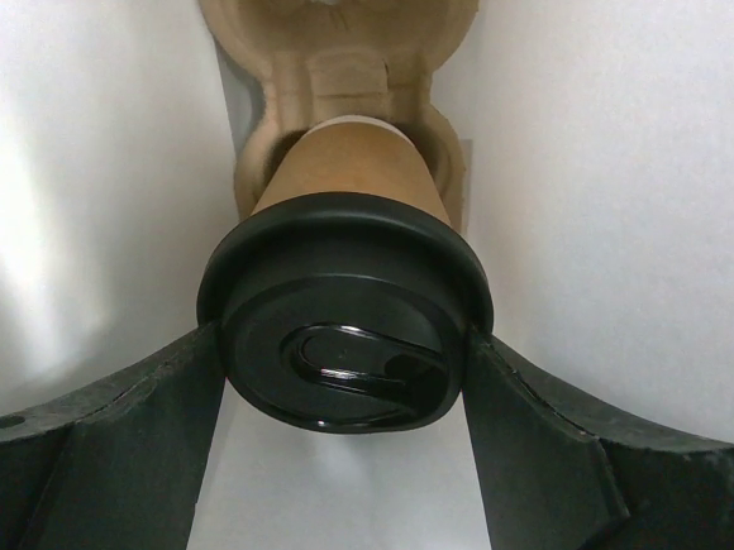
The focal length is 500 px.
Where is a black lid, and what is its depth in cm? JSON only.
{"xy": [344, 297], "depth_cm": 12.6}
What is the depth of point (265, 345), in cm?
13.8
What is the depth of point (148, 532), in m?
0.095
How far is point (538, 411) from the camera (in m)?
0.082
